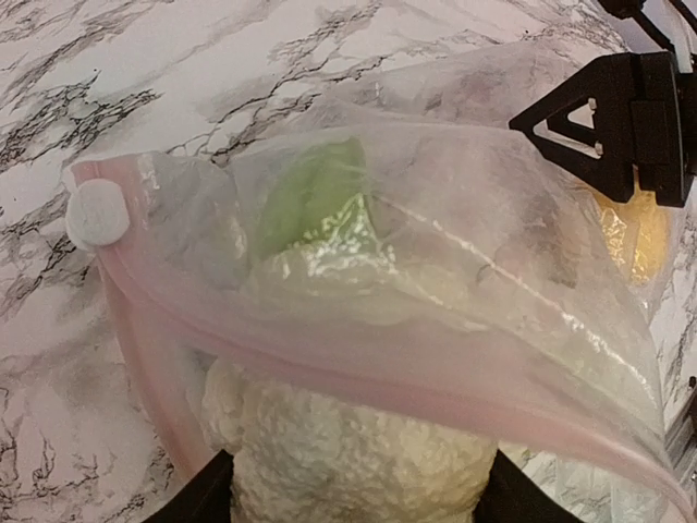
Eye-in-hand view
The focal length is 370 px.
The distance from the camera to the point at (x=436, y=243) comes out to one hundred ninety-seven millimetres.
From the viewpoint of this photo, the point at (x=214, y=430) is seventy-eight millimetres away.
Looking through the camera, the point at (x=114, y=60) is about one hundred eighty-four millimetres away.
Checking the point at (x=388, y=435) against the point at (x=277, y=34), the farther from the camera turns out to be the point at (x=277, y=34).
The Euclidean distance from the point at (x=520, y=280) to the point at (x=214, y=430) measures one hundred eighty-one millimetres.
